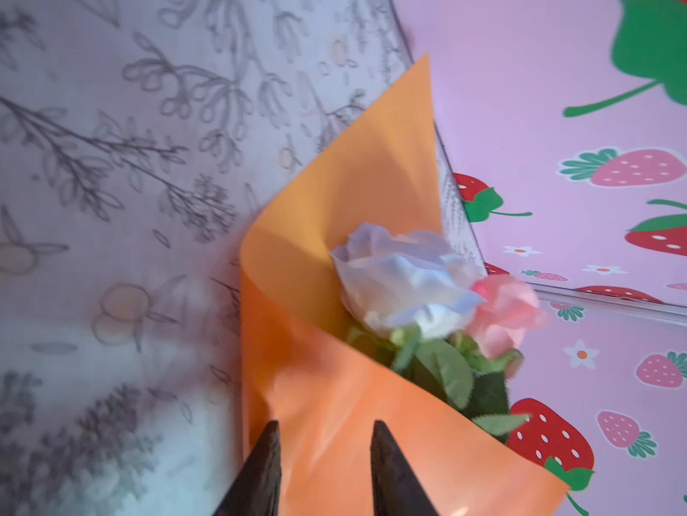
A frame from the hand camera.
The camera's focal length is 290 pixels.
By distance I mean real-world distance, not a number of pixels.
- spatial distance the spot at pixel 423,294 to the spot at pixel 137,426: 10.7 centimetres
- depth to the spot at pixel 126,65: 6.7 centimetres
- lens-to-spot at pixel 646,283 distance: 55.6 centimetres
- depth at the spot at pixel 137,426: 7.6 centimetres
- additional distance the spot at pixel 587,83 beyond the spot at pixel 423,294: 8.6 centimetres
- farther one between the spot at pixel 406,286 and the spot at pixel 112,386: the spot at pixel 406,286
